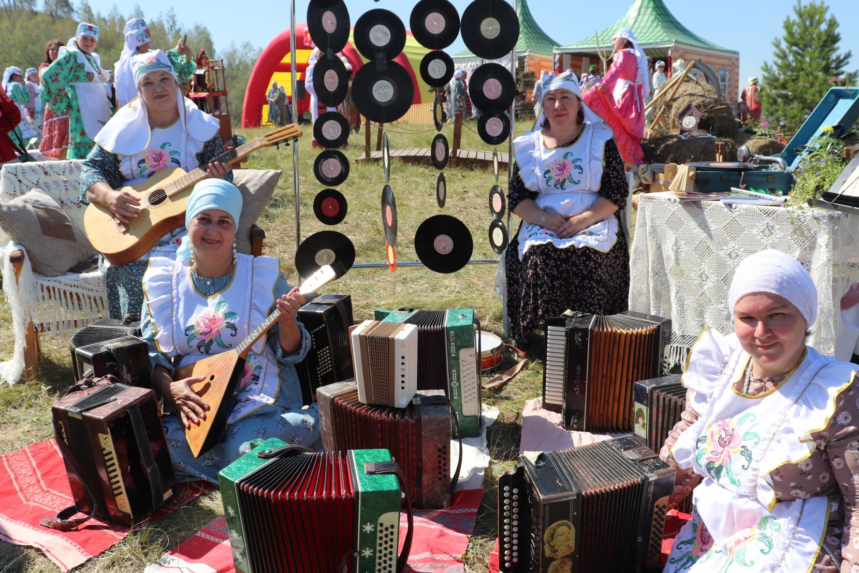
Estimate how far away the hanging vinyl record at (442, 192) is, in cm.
534.8
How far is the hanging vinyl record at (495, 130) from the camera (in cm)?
494.5
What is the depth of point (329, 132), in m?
4.801
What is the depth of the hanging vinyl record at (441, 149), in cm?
512.1
